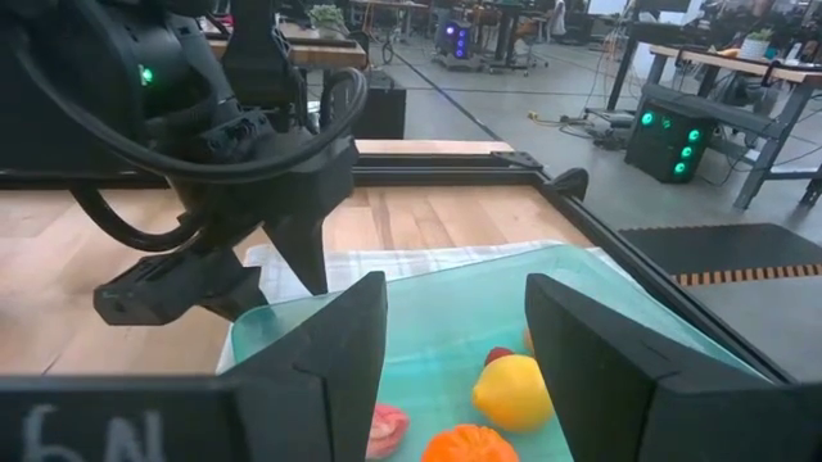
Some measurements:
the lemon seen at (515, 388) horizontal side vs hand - Right
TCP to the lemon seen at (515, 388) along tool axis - 9.7 cm
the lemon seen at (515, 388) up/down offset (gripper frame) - 11.7 cm down
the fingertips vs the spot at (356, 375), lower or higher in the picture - Higher
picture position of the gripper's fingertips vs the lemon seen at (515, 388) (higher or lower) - Higher
